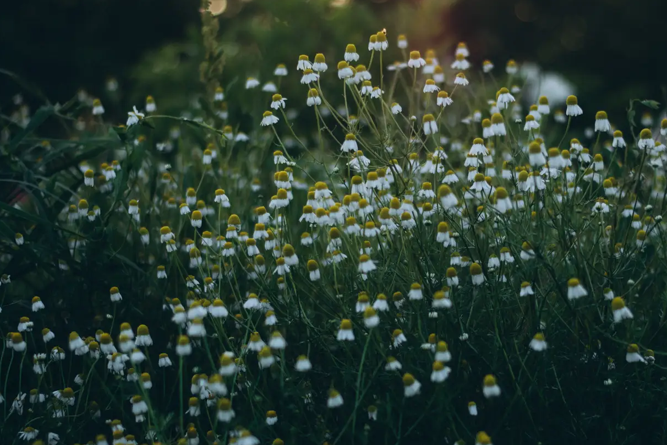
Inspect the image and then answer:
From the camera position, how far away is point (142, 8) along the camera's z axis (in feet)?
62.3

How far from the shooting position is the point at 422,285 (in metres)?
3.01

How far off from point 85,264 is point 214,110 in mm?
1540

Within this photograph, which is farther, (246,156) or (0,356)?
(246,156)

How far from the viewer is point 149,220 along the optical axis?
407cm

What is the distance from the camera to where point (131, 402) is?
3105 mm

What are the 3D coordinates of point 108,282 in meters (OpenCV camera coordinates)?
(-0.91, 0.25, 3.57)

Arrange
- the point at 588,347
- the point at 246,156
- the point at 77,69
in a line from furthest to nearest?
the point at 77,69 > the point at 246,156 > the point at 588,347

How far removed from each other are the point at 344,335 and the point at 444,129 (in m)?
2.99

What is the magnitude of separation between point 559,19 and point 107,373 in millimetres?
19745

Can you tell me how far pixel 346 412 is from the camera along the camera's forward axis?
278cm

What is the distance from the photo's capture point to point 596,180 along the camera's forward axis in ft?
11.4

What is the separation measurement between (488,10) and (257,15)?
1292 centimetres

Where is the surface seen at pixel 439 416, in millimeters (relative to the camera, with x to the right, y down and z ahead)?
(316, 574, 2515)

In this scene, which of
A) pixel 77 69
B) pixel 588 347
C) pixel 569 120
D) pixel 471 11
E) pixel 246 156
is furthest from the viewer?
pixel 471 11

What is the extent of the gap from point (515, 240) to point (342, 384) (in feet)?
2.61

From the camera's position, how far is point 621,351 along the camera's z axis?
112 inches

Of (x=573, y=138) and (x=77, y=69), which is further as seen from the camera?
(x=77, y=69)

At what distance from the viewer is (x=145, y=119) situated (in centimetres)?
383

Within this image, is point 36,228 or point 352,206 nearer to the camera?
point 352,206

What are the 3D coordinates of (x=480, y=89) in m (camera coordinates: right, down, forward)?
(0.87, -0.79, 5.09)

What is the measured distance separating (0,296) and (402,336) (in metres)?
1.88

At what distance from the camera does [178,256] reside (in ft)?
12.4
